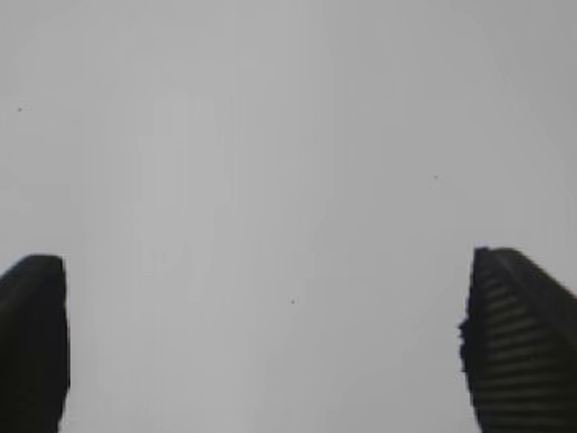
[request] Compute the depth of the spot at pixel x=341, y=181 in camera coordinates. Roughly is fine. Spell it out.
[reply] Forty-one centimetres
[request] Compute the depth of the spot at pixel x=528, y=15 in camera coordinates. Roughly is fine. Spell it out.
[reply] Forty-seven centimetres
[request] Compute the depth of the spot at pixel x=240, y=123 in camera coordinates. Roughly is fine. Spell it out.
[reply] Forty-two centimetres
[request] Compute the depth of the spot at pixel x=243, y=173 in camera coordinates. Roughly is fine. Spell it out.
[reply] Forty-one centimetres
[request] Compute the depth of the spot at pixel x=489, y=275 in camera coordinates. Roughly is fine. Spell it out.
[reply] Eleven centimetres
[request] Compute the depth of the spot at pixel x=69, y=26 in camera coordinates. Roughly is fine. Spell it out.
[reply] Forty-six centimetres
[request] Between the spot at pixel x=528, y=15 and the spot at pixel x=341, y=181, what's the distance? Roughly is fine. Spell it out.
[reply] Seventeen centimetres
[request] Distance of the spot at pixel x=69, y=26 relative to the spot at pixel x=240, y=123? Roughly is fine. Spell it out.
[reply] Thirteen centimetres
